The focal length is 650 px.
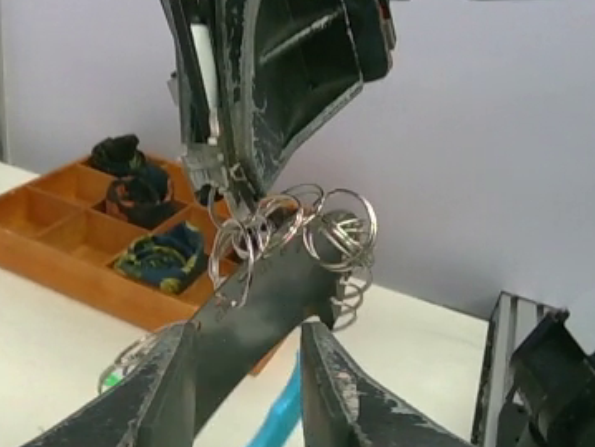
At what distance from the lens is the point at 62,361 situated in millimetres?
545

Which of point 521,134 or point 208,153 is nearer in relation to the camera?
point 208,153

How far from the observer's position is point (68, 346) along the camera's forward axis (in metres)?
0.564

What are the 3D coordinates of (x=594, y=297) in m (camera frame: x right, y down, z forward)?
(0.194, 0.049, 0.433)

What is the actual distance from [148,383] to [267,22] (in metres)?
0.114

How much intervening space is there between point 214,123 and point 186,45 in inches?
0.86

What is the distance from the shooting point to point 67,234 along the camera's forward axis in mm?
674

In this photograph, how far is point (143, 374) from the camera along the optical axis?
107mm

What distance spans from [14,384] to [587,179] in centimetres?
60.1

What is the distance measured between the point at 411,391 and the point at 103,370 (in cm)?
27.9

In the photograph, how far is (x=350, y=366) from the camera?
0.114m

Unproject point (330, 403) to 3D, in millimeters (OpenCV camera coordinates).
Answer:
(5, 27, 95)

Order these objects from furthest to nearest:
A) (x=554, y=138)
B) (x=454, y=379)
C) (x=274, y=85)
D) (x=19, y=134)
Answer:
(x=19, y=134)
(x=554, y=138)
(x=454, y=379)
(x=274, y=85)

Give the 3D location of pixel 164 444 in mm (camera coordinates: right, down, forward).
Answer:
(-19, 31, 89)

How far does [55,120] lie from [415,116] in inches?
19.29

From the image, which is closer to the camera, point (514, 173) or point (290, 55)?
point (290, 55)

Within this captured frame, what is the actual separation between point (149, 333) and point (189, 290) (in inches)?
2.19

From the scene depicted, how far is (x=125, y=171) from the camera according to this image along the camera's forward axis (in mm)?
773

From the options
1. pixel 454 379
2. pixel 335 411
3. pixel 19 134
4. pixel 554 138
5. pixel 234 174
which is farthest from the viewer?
pixel 19 134

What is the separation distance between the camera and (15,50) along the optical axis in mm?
859

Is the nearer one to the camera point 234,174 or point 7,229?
point 234,174

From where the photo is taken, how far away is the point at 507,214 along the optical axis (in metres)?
0.747

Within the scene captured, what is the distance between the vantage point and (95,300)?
2.004 feet
